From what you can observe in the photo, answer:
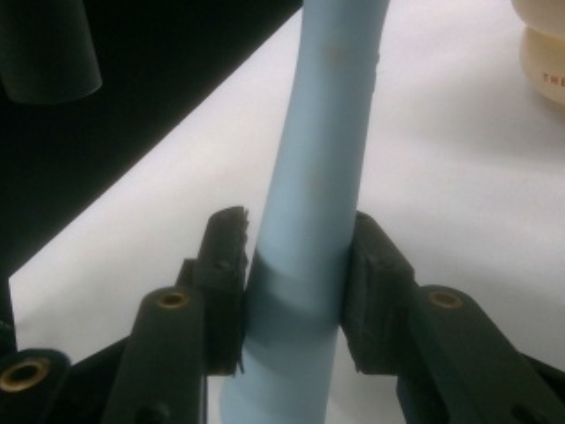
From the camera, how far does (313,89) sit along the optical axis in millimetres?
82

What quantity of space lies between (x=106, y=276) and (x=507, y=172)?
26.4 centimetres

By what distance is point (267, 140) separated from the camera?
303 mm

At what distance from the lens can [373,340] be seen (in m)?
0.076

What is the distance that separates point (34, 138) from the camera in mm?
462

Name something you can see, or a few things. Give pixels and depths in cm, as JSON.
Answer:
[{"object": "handle", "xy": [313, 219], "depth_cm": 8.1}]

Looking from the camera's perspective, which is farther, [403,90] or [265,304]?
[403,90]

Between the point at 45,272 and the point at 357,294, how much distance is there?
35.6cm

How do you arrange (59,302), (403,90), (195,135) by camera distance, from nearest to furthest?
(403,90)
(59,302)
(195,135)

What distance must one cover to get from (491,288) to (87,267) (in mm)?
289

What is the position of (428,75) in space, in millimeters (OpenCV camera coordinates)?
(94, -89, 257)

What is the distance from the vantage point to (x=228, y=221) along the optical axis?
0.094 metres

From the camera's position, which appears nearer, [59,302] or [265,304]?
[265,304]

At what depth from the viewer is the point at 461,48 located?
25.8cm

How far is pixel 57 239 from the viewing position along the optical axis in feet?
1.251

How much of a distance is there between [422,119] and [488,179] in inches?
2.55

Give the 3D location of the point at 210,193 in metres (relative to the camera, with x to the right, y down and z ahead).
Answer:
(-0.055, -0.014, 0.290)

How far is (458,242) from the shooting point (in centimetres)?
16.5
